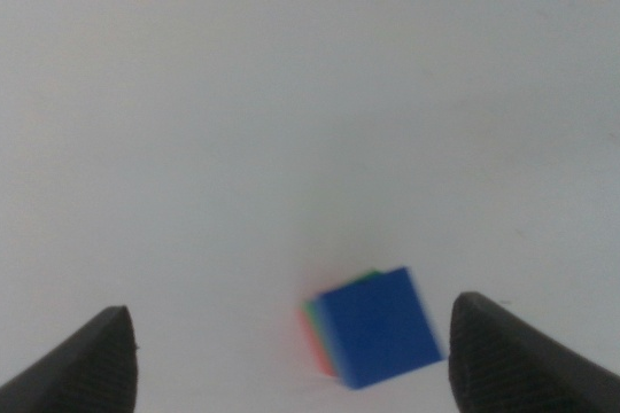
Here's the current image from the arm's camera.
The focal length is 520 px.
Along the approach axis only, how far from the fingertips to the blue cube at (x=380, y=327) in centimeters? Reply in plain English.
Close to 12.9 cm.

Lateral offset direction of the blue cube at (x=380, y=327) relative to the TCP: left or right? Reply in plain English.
Looks like right.

